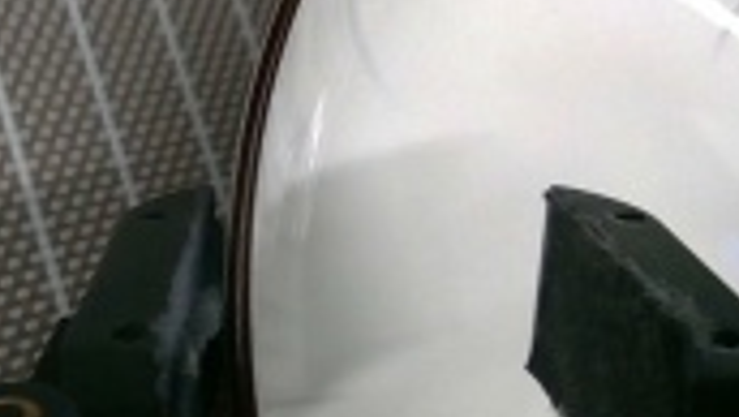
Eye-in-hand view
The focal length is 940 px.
Of the two, pixel (599,53) and pixel (45,19), which one is farther back?
1. pixel (599,53)
2. pixel (45,19)
Answer:
1. pixel (599,53)
Which of pixel (337,397) and pixel (367,165) is the camera farther from?
1. pixel (337,397)
2. pixel (367,165)
Answer:
2. pixel (367,165)
How much distance separates the camera from pixel (663,19)?
1. 17.8 centimetres
2. 9.7 centimetres
3. 5.3 centimetres
4. 2.9 centimetres
Answer:
1. 17.8 centimetres
how far apart pixel (337,397) and pixel (45,19)
1. 6.1 centimetres
2. 4.3 centimetres
Answer:
1. 6.1 centimetres
So is pixel (6,182) further from the camera than 30 centimetres, would you say?
1. Yes
2. No
Answer:
2. No
